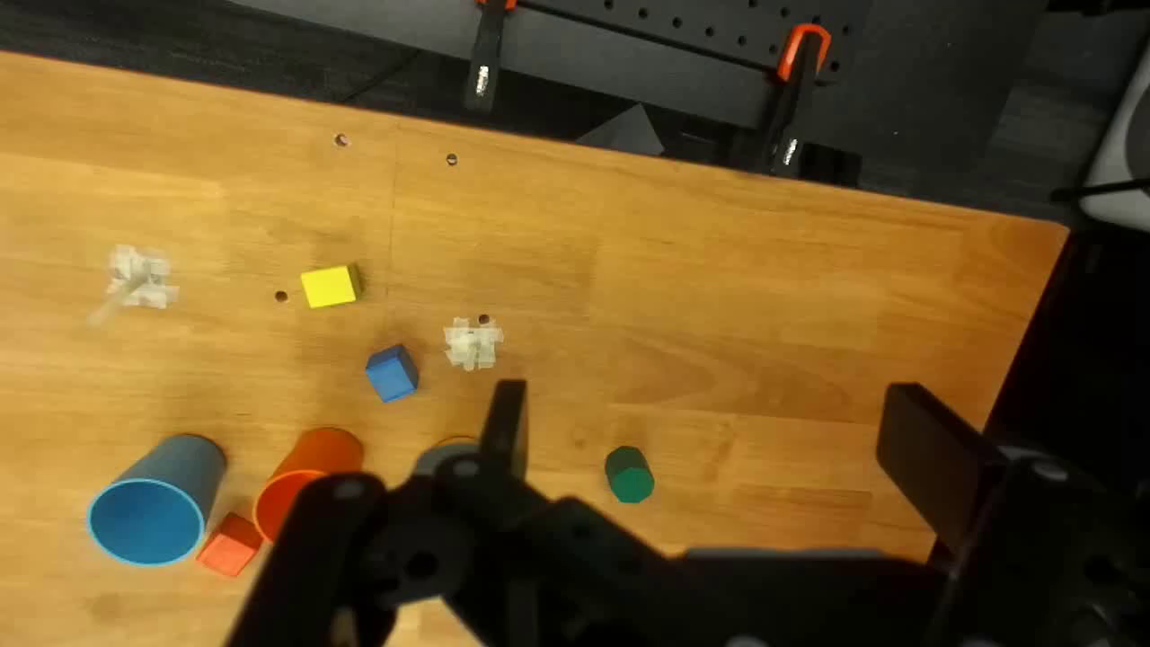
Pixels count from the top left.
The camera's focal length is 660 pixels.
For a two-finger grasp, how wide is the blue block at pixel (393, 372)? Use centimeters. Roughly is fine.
4 centimeters or so.
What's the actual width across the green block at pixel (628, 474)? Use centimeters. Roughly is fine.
Best guess: 4 centimeters.
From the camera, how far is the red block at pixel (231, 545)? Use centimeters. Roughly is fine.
The depth is 56 centimeters.
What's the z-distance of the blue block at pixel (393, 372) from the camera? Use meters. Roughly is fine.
About 0.53 meters.
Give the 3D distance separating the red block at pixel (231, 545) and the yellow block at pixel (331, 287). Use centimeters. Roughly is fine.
The distance is about 25 centimeters.
